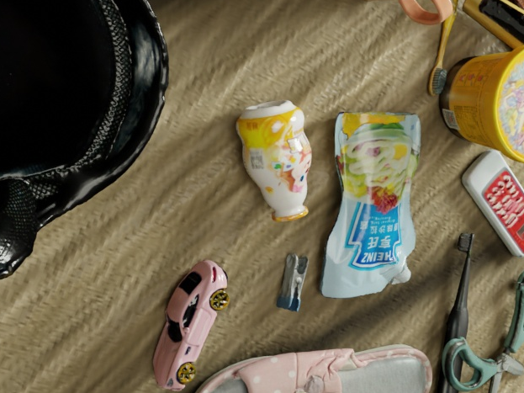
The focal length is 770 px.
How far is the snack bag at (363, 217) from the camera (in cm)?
79.1
